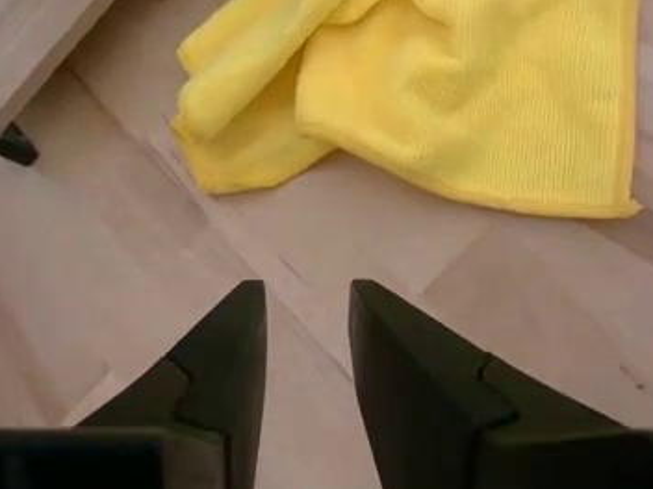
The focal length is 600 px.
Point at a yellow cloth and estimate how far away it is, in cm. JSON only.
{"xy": [468, 30], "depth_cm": 25.9}
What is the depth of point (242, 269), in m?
0.304
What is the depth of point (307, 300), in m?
0.286
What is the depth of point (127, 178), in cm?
35.0
